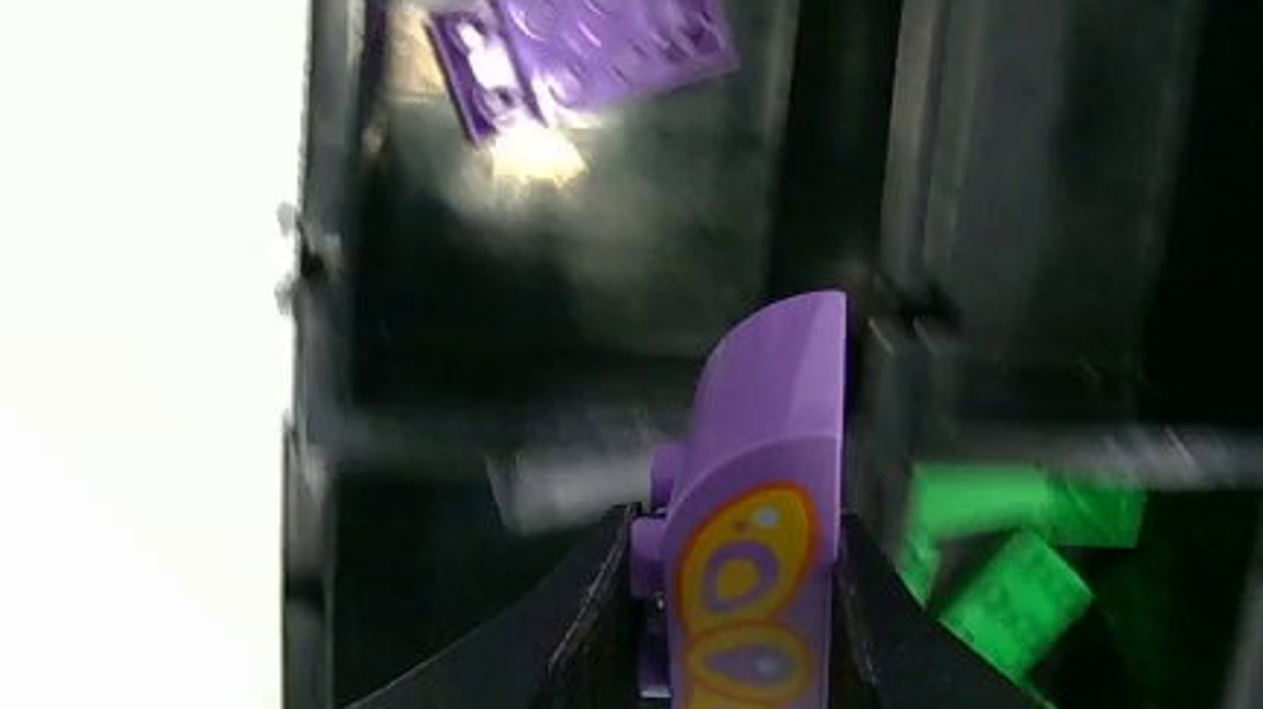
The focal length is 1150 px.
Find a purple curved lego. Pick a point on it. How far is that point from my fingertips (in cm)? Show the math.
Where the fingertips would meet: pixel (738, 528), depth ≈ 14.9 cm
Purple curved lego: pixel (754, 649), depth ≈ 12.7 cm
Ahead = object depth - fingertip depth = 12.7 - 14.9 = -2.2 cm
Right of the fingertips ≈ 0.3 cm
Down from the fingertips ≈ 1.1 cm
Total distance = √(ahead² + right² + down²) = √((-2.2)² + 0.3² + 1.1²) = 2.5 cm
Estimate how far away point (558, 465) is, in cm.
21.9
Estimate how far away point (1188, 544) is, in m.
0.32
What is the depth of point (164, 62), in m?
0.26
